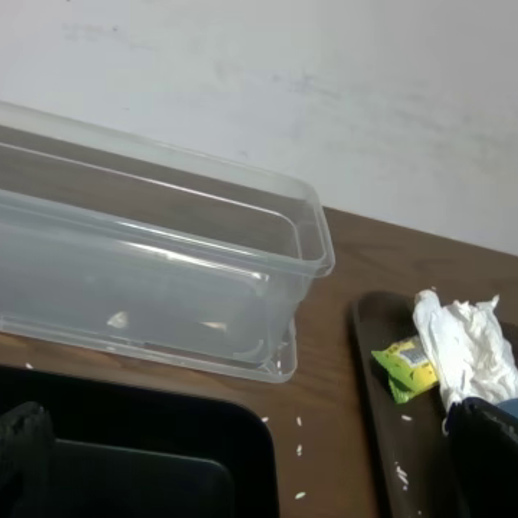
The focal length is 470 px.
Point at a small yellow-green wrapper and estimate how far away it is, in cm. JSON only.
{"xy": [405, 366], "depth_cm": 34.5}
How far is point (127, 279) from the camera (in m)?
0.288
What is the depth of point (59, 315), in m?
0.309
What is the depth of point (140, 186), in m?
0.386
